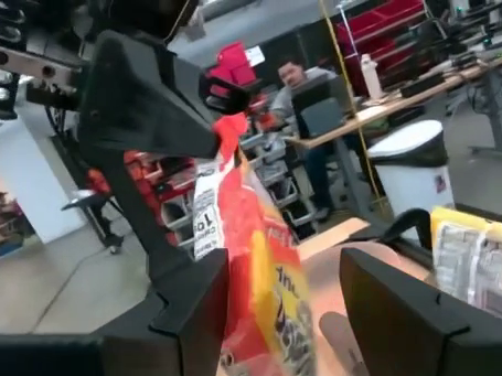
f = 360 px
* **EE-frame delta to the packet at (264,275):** 0.6 centimetres to the left; 0.1 centimetres down; 0.7 centimetres back
